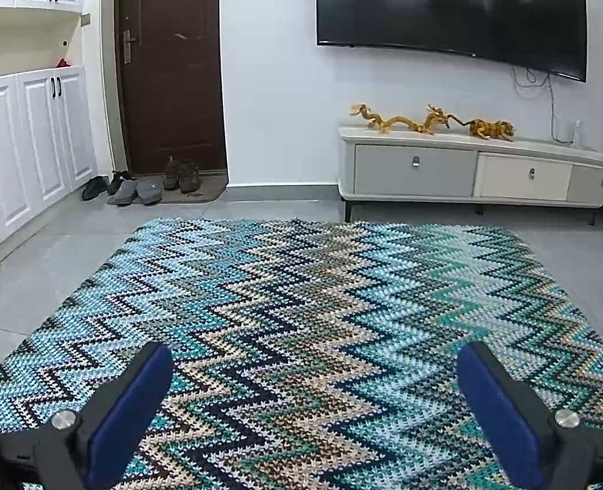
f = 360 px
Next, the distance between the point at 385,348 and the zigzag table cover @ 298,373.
0.3 feet.

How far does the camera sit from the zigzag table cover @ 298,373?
0.9 feet.

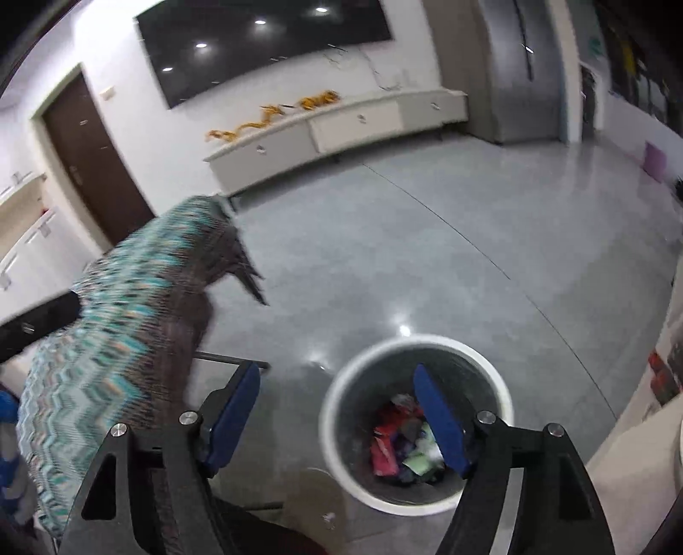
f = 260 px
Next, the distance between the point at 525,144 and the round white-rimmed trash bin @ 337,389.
7.1 feet.

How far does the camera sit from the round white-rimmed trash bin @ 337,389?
1.1 feet.

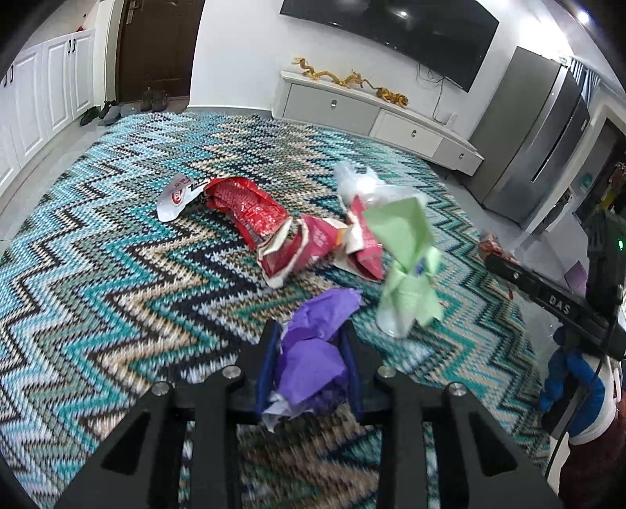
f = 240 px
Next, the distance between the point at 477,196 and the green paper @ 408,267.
7.5 feet.

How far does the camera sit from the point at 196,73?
3.5 feet.

